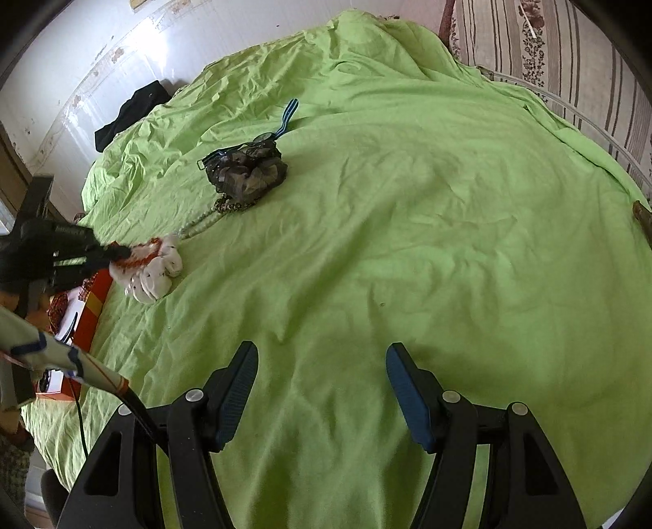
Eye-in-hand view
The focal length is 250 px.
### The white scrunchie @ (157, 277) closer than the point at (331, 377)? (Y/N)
N.

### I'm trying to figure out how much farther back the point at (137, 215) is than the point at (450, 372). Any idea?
28.3 centimeters.

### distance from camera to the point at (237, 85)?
39.3 centimeters.

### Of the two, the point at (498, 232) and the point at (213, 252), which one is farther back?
The point at (213, 252).

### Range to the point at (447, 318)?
11.9 centimeters.

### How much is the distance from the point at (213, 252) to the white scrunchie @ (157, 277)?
6.4 centimeters.

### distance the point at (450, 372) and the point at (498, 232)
10.6 centimeters.

